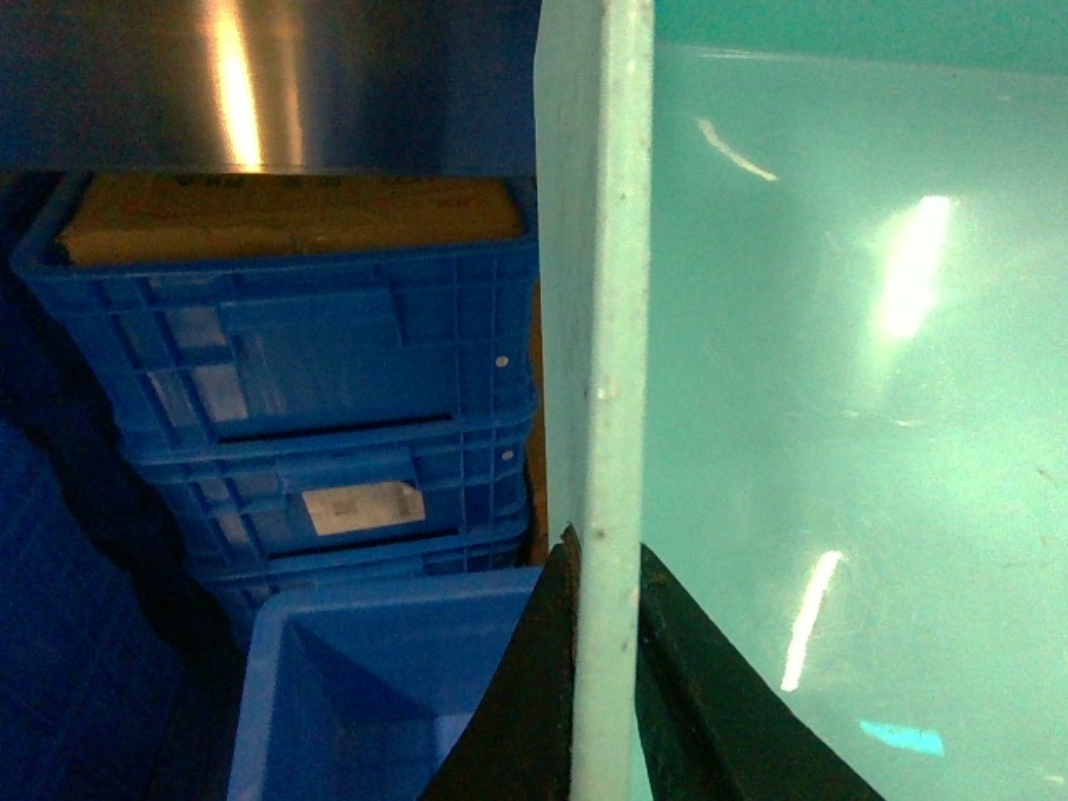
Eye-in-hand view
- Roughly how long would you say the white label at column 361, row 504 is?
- 9.2 centimetres
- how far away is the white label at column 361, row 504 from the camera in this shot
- 56.2 centimetres
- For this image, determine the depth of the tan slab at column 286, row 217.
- 44.4 centimetres
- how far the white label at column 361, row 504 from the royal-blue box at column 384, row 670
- 15.2 centimetres
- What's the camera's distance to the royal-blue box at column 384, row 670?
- 45.4 centimetres
